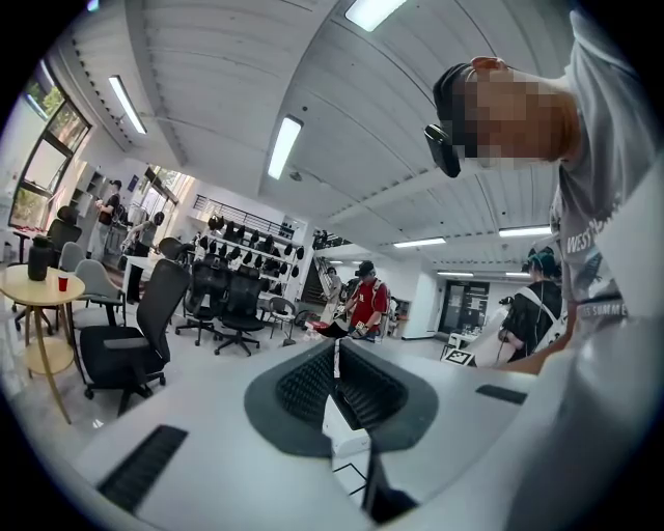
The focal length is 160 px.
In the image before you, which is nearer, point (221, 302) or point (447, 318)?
point (221, 302)

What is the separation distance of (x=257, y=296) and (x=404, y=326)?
4411 millimetres

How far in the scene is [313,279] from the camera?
5.382 m

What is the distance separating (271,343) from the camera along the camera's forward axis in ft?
7.646

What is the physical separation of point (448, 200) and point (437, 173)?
77.5 cm

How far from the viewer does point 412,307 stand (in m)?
4.569

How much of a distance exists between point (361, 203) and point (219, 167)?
3.129 metres

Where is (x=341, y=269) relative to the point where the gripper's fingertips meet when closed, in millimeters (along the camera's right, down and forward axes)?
(297, 75, 5607)

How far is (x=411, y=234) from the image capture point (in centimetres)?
381.5

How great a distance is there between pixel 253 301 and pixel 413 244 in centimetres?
333.7

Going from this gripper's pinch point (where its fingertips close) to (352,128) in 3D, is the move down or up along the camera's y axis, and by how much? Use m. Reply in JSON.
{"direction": "up", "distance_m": 1.681}

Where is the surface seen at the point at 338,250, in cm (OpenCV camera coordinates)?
(18.7, -54.6, 558.1)

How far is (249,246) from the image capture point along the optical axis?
2924mm

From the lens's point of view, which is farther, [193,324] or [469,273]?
[469,273]

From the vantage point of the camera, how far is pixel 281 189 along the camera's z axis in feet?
10.543

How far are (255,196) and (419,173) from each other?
11.600ft

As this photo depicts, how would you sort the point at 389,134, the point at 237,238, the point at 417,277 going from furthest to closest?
the point at 417,277
the point at 237,238
the point at 389,134

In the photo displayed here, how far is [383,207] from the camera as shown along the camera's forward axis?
9.867 feet

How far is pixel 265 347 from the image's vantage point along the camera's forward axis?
6.973 ft

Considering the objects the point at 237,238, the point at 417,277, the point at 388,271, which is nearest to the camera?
the point at 237,238

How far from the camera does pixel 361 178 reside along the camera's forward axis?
2377 millimetres

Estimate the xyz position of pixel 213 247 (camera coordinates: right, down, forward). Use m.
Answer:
(-2.189, -0.334, 2.438)

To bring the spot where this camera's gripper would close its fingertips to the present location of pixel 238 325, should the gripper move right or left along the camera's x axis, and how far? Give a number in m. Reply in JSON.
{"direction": "left", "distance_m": 1.135}

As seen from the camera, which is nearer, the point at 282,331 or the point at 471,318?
the point at 282,331

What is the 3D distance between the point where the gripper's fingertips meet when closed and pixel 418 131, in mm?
2141

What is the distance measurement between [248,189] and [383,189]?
300.8cm

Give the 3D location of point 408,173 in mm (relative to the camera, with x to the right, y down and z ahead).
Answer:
(1088, -1344, 1969)
